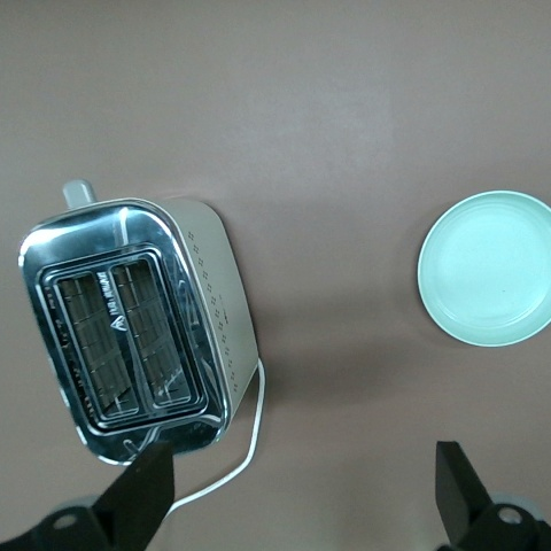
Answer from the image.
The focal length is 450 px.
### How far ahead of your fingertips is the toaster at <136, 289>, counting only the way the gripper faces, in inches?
About 10.3 in along the axis.

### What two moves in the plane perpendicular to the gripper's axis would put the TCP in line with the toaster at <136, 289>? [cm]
It's 17.9 cm left and 3.1 cm up.

